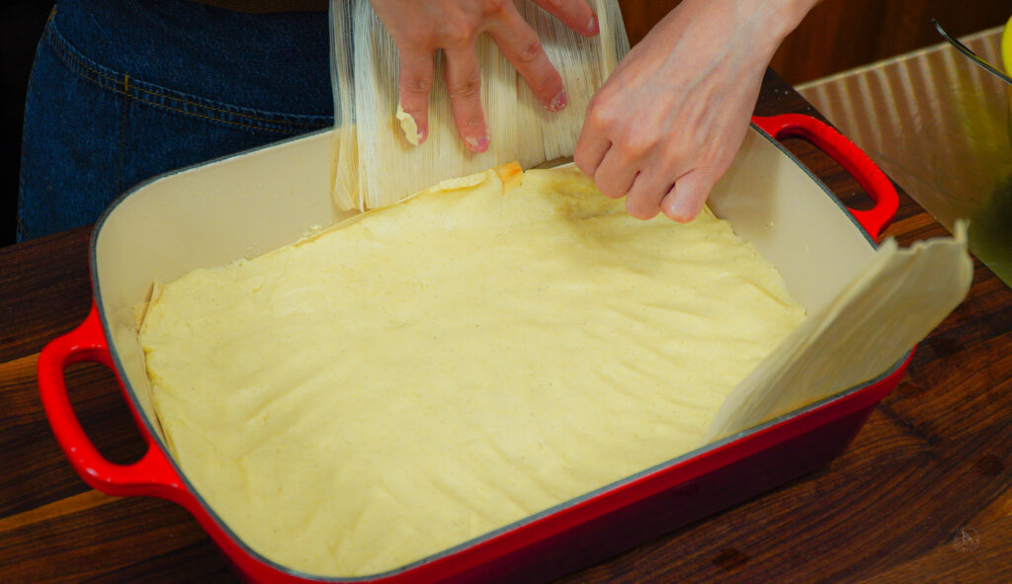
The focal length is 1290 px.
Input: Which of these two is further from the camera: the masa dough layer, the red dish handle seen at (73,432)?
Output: the masa dough layer
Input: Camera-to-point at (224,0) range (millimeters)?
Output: 770 millimeters
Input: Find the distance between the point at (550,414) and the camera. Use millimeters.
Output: 696 millimeters
